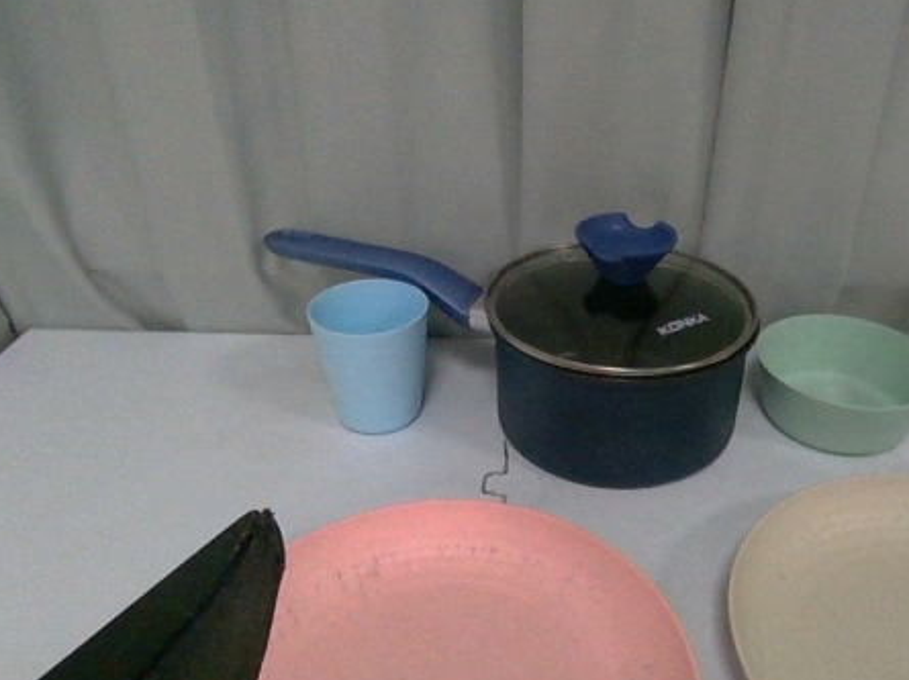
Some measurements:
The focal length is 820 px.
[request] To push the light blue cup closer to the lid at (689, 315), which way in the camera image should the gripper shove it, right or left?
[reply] right
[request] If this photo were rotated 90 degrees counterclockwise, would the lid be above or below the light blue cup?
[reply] above
